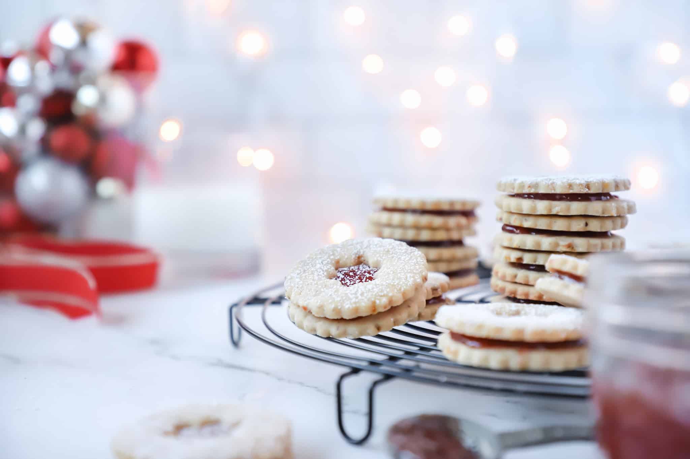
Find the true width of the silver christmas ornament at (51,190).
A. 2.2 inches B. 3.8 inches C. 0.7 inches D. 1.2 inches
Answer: A
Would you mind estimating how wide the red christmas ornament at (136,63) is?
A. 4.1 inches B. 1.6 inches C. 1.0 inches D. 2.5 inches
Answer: B
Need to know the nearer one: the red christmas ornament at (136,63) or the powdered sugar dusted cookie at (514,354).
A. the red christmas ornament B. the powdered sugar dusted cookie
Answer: B
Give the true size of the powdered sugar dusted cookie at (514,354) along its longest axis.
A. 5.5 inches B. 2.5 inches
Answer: B
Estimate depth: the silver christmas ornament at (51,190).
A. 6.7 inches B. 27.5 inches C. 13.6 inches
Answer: B
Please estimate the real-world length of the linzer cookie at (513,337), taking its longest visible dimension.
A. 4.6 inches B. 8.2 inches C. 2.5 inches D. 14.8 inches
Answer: C
